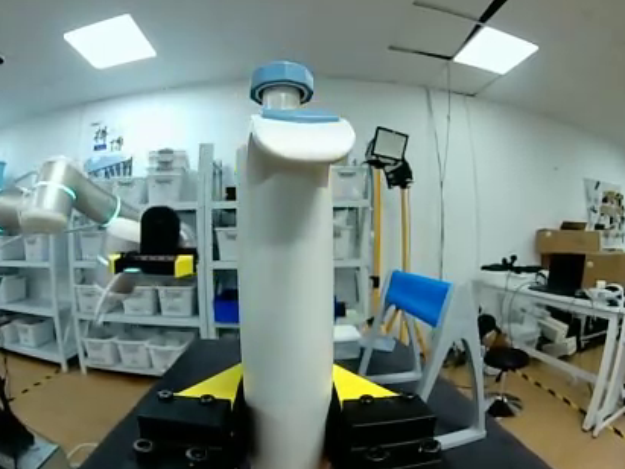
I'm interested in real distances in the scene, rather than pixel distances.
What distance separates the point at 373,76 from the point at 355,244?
5.270 feet

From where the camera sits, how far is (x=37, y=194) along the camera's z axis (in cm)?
55.5

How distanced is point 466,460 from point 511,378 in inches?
91.68

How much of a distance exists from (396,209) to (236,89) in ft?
6.023

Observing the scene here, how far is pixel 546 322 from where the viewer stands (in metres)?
2.405

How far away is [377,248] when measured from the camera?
212.7 cm

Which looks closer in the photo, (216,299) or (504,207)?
(216,299)

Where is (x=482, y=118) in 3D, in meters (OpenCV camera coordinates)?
(1.844, -1.263, 2.951)

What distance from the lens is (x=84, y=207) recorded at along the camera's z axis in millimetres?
698

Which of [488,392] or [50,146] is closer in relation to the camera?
[488,392]

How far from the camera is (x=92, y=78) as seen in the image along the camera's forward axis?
2206 mm

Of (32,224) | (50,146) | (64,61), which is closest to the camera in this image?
(32,224)

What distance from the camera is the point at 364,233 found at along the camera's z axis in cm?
259.2

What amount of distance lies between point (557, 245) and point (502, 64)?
6.038 feet

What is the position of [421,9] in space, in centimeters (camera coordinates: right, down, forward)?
(77.2, -153.3, 170.6)

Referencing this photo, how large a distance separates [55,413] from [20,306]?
4.423 ft

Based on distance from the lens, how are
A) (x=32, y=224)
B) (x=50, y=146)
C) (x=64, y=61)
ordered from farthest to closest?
(x=50, y=146)
(x=64, y=61)
(x=32, y=224)

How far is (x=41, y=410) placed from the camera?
4.305 ft

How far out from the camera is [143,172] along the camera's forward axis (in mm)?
2638

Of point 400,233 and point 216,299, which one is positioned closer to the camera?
point 216,299

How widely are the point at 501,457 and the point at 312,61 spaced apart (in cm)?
286.8

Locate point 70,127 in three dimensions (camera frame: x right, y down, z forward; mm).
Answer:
(-2547, -1201, 2574)

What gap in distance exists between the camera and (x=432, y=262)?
9.213 ft
